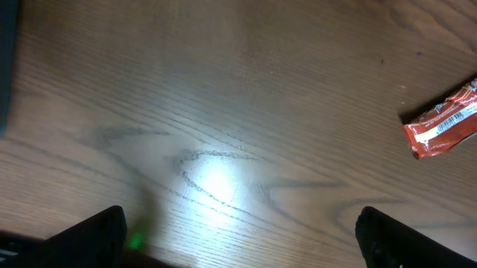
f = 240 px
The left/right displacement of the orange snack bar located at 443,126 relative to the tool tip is 23 cm right.
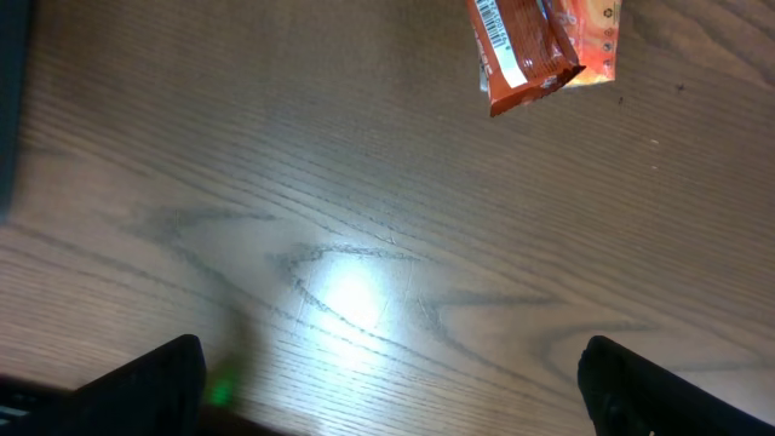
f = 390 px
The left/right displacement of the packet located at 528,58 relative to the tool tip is 7 cm right.
